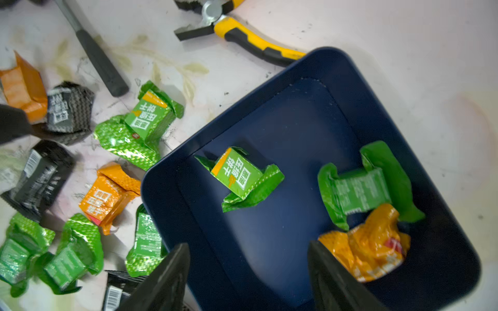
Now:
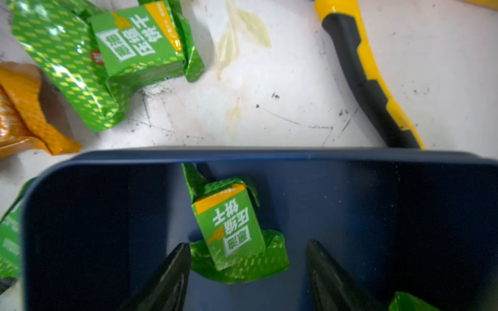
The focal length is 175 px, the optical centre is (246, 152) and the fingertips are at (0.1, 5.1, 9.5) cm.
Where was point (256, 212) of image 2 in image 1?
[246, 157]
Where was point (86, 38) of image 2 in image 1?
[127, 130]
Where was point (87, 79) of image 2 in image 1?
[136, 148]
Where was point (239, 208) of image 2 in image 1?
[234, 160]
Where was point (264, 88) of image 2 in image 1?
[218, 94]
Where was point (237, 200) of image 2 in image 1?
[231, 157]
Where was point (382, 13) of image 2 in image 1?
[256, 8]
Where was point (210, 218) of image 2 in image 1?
[223, 174]
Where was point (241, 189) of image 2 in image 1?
[229, 149]
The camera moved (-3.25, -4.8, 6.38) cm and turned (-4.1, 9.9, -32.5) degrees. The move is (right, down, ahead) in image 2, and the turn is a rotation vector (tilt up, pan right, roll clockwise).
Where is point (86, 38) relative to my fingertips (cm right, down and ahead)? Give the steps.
Same point in image 1: (127, 130)
Lens distortion: small
Corrected for the turn = (127, 130) rotated by (4.1, -9.9, 32.5) degrees = (115, 34)
Parallax in x = 115 - 86 = 29 px
Pixels from centre = 115 - 246 = -131 px
Depth = (focal length · move right - pixels from centre · move ahead) / parallax = (175 · (-3.25) - (-131) · 6.38) / 29 = (-568.75 - (-835.78)) / 29 = 267.03 / 29 = 9.2 cm
Right of the camera ≈ -8.5 cm
Down from the camera ≈ -5.6 cm
Offset = (right, down, depth) - fingertips = (-8.5, -5.6, 9.2) - (0.1, 5.1, 9.5) = (-8.6, -10.7, -0.3) cm
Between the fingers? no
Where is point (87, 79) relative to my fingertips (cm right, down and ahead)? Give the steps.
Same point in image 1: (136, 148)
Lens distortion: small
Corrected for the turn = (136, 148) rotated by (4.1, -9.9, 32.5) degrees = (115, 58)
Parallax in x = 115 - 87 = 28 px
Pixels from centre = 115 - 246 = -131 px
Depth = (focal length · move right - pixels from centre · move ahead) / parallax = (175 · (-3.25) - (-131) · 6.38) / 28 = (-568.75 - (-835.78)) / 28 = 267.03 / 28 = 9.5 cm
Right of the camera ≈ -8.7 cm
Down from the camera ≈ -3.7 cm
Offset = (right, down, depth) - fingertips = (-8.7, -3.7, 9.5) - (0.1, 5.1, 9.5) = (-8.8, -8.8, 0.0) cm
Between the fingers? no
